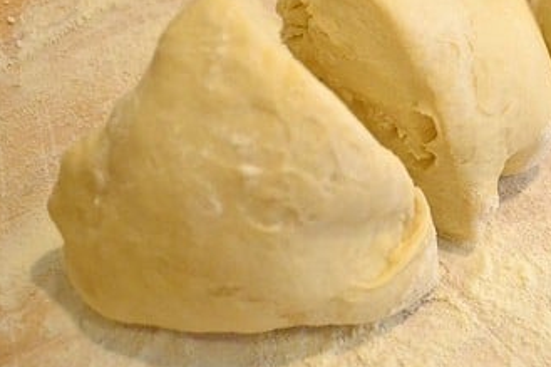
Q: Tell me how wide the dough piece at (240, 191) is. A rough figure will do. Say it as you would aloud.
A: one hundred five millimetres
Q: Where along the depth axis is the dough piece at (240, 191), counting from the camera? A rough figure will do. Say it as you would aloud.
A: four hundred millimetres
